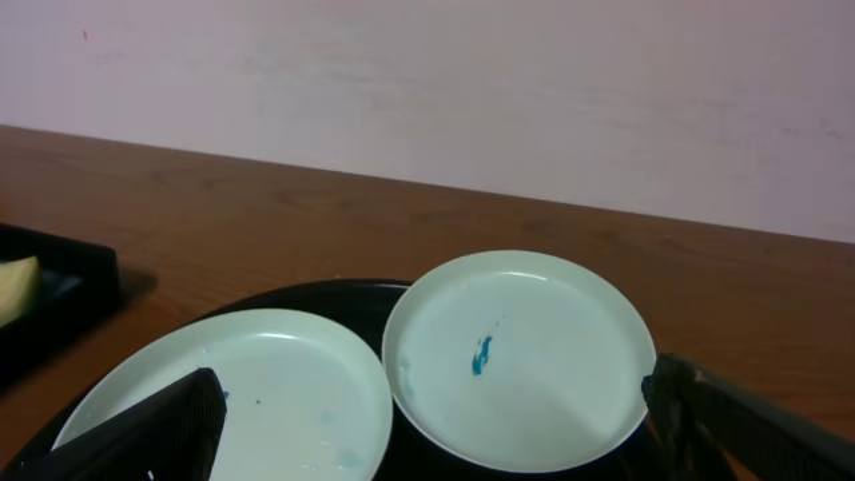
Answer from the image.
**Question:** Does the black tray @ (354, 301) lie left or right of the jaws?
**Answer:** From what I can see, left.

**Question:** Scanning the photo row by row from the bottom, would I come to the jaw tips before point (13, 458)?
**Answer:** No.

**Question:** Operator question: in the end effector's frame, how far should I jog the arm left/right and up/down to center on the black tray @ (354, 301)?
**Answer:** It's 60 mm left and 131 mm down in the gripper's frame.

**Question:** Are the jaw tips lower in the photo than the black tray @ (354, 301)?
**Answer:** Yes.

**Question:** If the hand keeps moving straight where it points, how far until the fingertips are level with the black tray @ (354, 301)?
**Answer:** 242 mm or so.

